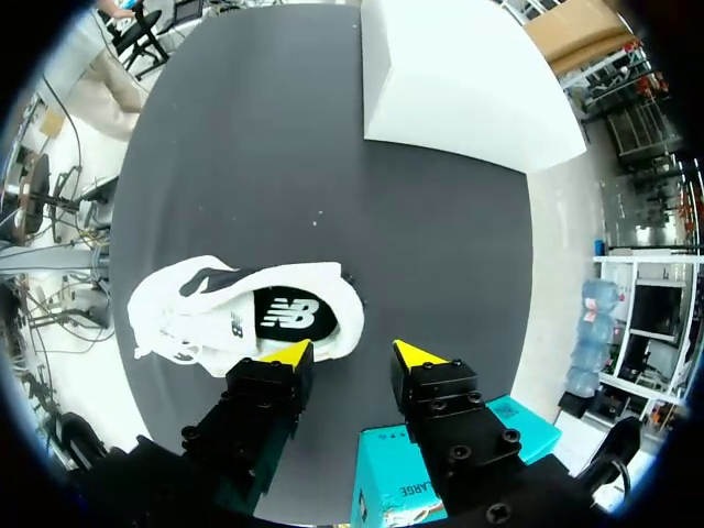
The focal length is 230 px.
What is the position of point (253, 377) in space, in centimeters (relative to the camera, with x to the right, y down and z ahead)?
(-4.0, 4.9, 8.0)

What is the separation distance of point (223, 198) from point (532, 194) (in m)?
0.484

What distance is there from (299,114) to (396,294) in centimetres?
26.5

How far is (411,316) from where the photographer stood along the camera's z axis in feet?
0.923

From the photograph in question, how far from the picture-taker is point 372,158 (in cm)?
27.4

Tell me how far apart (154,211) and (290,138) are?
0.216m

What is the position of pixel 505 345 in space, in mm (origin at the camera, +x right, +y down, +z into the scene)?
(255, 145, 308)

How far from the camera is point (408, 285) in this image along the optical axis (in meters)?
0.281

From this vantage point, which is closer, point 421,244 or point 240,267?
point 240,267

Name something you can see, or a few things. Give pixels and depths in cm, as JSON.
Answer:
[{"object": "shoe", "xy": [242, 314], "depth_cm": 17.8}]

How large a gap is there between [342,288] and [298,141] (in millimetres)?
199

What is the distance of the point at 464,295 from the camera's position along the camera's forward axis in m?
0.293

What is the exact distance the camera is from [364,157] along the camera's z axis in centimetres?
27.3

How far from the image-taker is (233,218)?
250 millimetres

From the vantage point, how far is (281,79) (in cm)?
25.6

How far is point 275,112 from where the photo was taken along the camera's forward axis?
256 millimetres

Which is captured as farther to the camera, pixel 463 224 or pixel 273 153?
pixel 463 224

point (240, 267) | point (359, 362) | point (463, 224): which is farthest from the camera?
point (463, 224)
